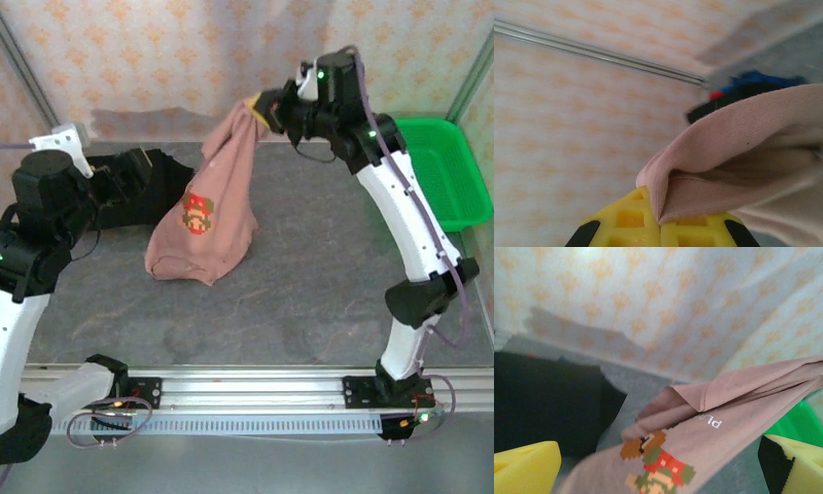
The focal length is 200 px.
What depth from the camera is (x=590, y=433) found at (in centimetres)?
42.6

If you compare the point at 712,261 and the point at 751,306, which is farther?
the point at 751,306

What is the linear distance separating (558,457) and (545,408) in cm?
37.1

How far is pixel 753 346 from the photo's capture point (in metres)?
0.694

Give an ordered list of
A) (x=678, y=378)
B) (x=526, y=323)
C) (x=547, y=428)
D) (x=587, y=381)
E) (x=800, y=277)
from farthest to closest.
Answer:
(x=678, y=378), (x=526, y=323), (x=800, y=277), (x=587, y=381), (x=547, y=428)

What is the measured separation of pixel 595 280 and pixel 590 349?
243mm

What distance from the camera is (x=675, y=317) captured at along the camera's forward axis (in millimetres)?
609

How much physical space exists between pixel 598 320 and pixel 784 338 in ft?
1.993

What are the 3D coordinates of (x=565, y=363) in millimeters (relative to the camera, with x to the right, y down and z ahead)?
(-221, -18, 490)

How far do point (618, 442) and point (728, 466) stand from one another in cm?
34.8

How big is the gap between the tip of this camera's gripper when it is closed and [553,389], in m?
0.417

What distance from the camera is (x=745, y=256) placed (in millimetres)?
486

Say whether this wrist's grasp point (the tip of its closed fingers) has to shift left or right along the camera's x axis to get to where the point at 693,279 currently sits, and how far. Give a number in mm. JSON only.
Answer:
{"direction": "right", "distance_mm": 98}

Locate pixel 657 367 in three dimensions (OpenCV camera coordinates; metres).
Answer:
(0.007, -0.014, 0.759)

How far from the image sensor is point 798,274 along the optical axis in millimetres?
518

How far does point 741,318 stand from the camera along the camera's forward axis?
0.611m

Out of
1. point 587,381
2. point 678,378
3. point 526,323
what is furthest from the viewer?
point 678,378

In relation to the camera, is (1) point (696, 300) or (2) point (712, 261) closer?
(2) point (712, 261)

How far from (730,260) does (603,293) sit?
13.26 inches

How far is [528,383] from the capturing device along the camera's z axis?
429 millimetres

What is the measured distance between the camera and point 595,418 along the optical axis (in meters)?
0.443

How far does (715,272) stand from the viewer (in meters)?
0.514

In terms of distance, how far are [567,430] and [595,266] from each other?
39.5cm

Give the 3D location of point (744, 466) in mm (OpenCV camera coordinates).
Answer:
(283, 304, 639)

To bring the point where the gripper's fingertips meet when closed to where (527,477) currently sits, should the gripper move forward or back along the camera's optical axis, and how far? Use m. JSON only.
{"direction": "back", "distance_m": 0.021}

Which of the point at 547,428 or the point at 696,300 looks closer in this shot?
the point at 547,428

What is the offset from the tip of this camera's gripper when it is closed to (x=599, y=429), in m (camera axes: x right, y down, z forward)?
(-0.124, 0.092, 0.346)
